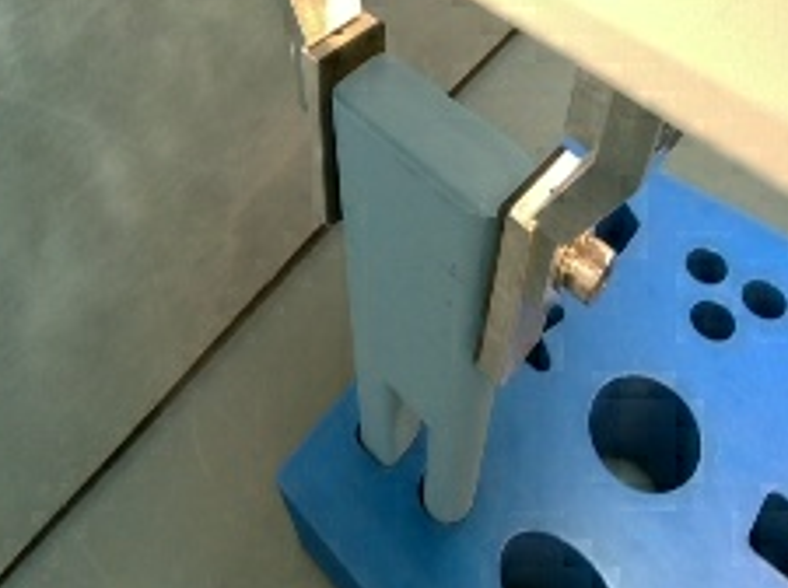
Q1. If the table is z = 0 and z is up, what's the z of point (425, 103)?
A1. 178 millimetres

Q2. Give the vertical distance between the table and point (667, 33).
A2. 214 millimetres

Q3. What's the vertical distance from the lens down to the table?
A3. 250 millimetres

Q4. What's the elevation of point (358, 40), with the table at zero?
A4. 184 millimetres

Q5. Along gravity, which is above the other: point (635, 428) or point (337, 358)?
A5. point (635, 428)

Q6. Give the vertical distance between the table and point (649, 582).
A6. 50 millimetres

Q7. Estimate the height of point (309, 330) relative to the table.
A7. 0 millimetres

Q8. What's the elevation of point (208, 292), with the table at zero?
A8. 22 millimetres

